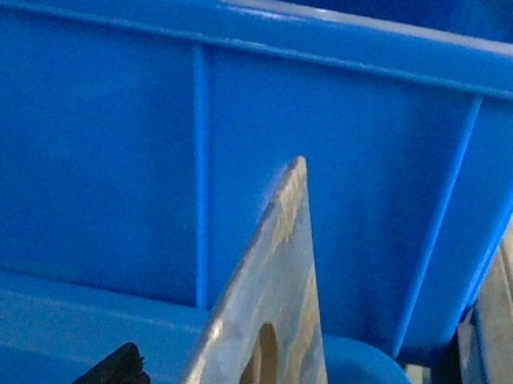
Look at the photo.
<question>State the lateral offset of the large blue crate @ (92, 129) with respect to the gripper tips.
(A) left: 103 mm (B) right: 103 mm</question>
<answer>A</answer>
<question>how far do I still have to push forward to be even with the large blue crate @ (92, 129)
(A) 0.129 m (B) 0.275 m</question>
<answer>A</answer>
